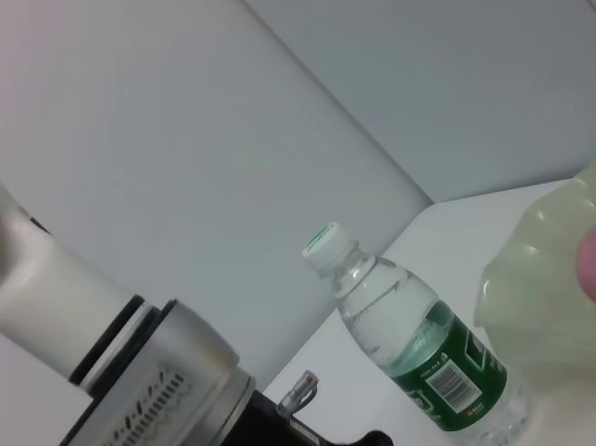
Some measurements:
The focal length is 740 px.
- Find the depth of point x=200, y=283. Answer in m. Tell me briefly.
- Point x=200, y=283 appears at a camera distance of 0.896 meters.
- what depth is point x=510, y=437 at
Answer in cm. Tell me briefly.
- From the viewpoint of this photo, point x=510, y=437 is 47.0 centimeters away.
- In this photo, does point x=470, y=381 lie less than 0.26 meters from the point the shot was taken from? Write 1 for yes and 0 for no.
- 0
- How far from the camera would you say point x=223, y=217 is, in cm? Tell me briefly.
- The camera sees point x=223, y=217 at a depth of 90.3 centimeters.
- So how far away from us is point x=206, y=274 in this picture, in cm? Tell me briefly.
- Along the camera's viewing axis, point x=206, y=274 is 89.8 centimeters out.
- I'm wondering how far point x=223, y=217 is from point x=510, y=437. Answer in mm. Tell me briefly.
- The estimated distance from point x=223, y=217 to point x=510, y=437 is 508 millimeters.
